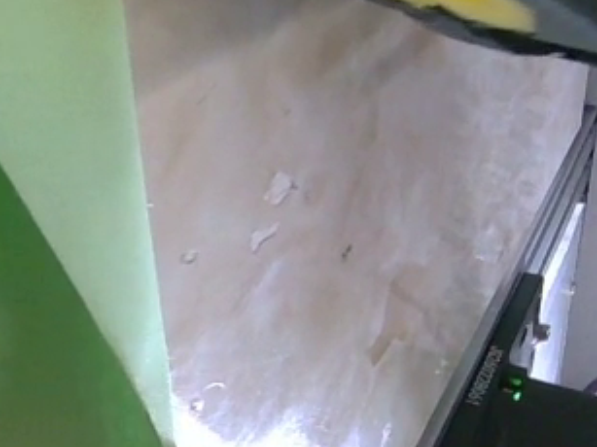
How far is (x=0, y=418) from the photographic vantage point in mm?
84

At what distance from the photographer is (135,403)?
3.74 inches

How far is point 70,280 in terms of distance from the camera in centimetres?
8.7

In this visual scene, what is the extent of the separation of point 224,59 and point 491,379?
276mm

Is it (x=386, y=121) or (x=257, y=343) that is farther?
(x=386, y=121)

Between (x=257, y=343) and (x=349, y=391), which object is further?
(x=349, y=391)

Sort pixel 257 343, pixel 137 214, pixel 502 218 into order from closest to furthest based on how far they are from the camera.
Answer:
pixel 137 214, pixel 257 343, pixel 502 218

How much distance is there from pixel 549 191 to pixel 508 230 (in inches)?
4.24

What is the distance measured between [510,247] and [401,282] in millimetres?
167

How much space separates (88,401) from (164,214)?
0.106 feet

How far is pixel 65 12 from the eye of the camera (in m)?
0.081

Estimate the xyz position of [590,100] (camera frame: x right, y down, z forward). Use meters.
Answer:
(0.209, -0.090, 0.602)

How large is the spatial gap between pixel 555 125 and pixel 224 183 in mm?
351

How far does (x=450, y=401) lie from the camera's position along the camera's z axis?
0.324 meters

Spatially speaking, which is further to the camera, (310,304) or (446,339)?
(446,339)

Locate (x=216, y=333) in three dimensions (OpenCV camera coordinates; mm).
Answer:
(-15, 19, 135)

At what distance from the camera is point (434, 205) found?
0.249 metres

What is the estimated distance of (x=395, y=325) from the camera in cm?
23.5

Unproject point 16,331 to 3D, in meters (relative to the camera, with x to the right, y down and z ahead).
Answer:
(-0.031, 0.012, 0.082)

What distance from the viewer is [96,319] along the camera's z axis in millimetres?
92

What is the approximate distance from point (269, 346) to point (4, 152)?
3.54 inches

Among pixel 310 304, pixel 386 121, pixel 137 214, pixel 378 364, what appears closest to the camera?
pixel 137 214

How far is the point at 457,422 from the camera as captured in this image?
0.332 metres
